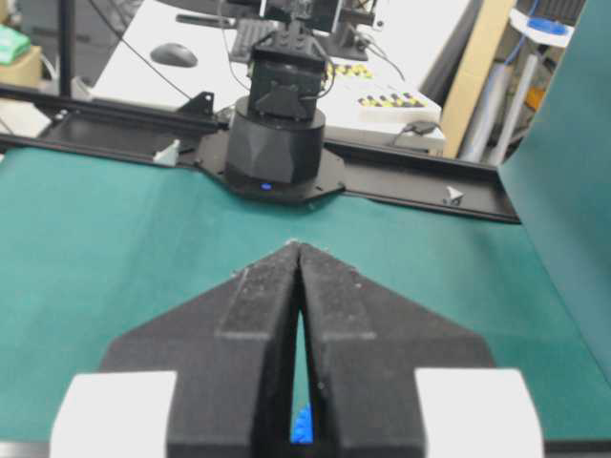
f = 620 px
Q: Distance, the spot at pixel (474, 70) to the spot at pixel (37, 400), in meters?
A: 2.170 meters.
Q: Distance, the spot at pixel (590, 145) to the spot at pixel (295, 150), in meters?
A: 0.319 meters.
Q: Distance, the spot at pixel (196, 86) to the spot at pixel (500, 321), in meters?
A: 0.667 meters.
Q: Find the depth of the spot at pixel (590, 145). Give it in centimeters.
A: 62.0 centimeters.
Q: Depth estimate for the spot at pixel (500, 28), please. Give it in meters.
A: 2.243 meters.
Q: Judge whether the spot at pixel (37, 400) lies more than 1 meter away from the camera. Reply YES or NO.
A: NO.
